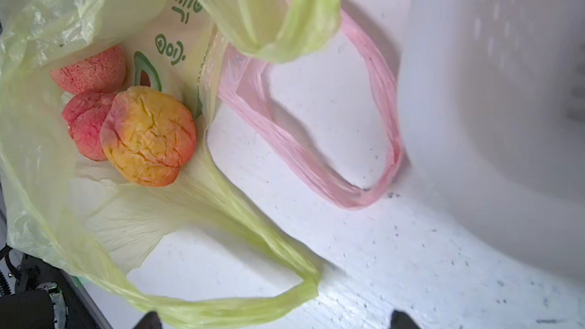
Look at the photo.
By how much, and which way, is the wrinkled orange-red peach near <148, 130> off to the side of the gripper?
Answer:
Left 3.5 in.
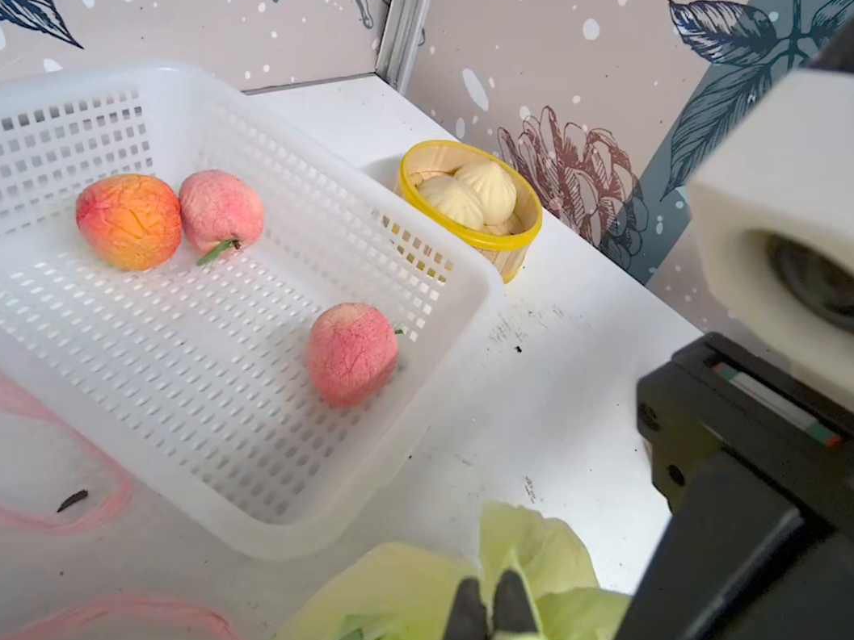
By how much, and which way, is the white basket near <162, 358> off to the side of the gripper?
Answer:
Left 8.8 in.
